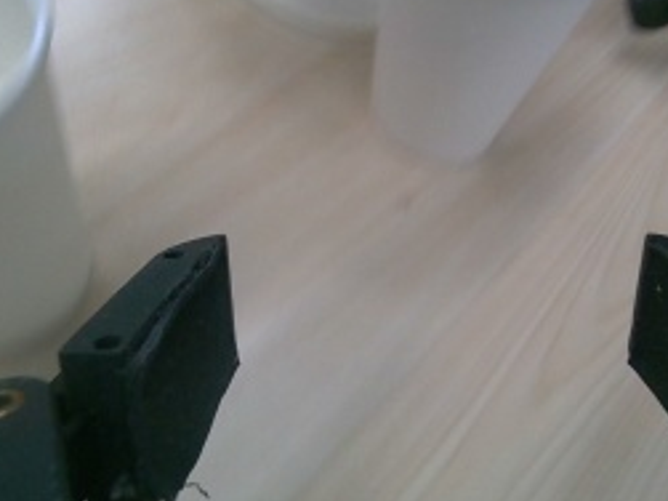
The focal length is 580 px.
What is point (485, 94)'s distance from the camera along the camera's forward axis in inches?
7.92

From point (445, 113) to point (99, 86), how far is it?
0.133m

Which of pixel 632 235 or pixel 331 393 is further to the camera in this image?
pixel 632 235

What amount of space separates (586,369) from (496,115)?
9.7 cm

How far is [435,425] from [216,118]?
139 millimetres

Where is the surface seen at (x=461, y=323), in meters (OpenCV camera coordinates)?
(0.044, 0.025, 0.194)

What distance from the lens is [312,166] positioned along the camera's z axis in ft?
0.724

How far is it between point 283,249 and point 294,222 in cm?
1.2

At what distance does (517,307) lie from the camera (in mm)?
200

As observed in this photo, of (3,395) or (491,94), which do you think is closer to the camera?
(3,395)

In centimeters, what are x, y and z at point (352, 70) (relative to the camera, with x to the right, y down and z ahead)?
(0.9, -7.8, 25.0)

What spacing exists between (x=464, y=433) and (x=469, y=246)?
0.068 meters

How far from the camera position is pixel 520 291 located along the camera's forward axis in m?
0.203

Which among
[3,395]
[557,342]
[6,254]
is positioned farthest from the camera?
[557,342]

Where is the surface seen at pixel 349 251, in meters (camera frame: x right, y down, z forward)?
(0.006, 0.000, 0.204)

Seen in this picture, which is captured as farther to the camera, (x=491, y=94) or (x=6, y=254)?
(x=491, y=94)

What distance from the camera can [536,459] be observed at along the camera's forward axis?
172 mm

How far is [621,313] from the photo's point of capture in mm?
203

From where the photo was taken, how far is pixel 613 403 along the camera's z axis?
0.184 metres

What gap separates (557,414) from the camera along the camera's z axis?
0.181m

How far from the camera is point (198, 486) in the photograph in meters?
0.160

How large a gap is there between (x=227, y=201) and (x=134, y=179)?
33 mm

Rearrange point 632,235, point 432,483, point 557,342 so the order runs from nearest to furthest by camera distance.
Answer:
point 432,483
point 557,342
point 632,235
